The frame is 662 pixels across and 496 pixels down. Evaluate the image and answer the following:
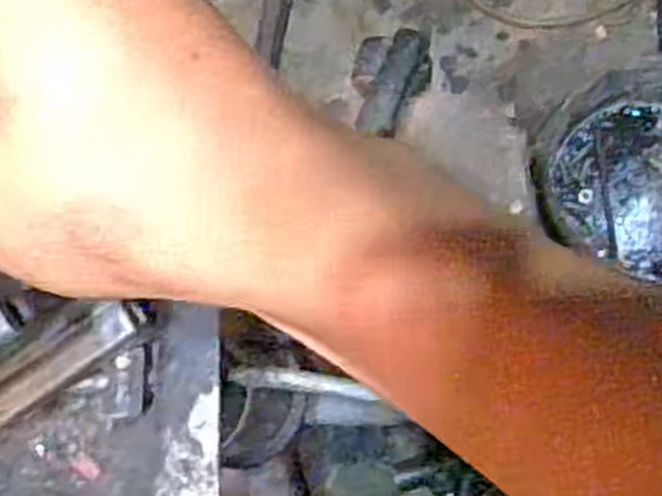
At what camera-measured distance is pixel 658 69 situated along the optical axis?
0.736m

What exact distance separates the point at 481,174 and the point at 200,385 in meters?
0.472

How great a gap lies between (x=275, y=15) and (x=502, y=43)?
20.4cm

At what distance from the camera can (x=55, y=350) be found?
1.120 ft

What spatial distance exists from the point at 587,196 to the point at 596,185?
13mm

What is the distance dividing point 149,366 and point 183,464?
38 millimetres

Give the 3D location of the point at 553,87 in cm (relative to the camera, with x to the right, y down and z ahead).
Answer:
(19.5, -14.2, 76.8)

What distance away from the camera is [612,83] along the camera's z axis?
29.54 inches

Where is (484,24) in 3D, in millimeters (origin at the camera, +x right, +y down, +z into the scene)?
(139, -203, 795)

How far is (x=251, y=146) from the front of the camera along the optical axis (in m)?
0.183

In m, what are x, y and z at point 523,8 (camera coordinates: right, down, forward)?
(0.174, -0.218, 0.791)

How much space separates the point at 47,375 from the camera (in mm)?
342

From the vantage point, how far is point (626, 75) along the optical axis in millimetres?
748

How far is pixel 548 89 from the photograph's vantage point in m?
0.769

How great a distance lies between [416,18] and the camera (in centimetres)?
80.5

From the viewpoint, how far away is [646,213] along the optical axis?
728 millimetres
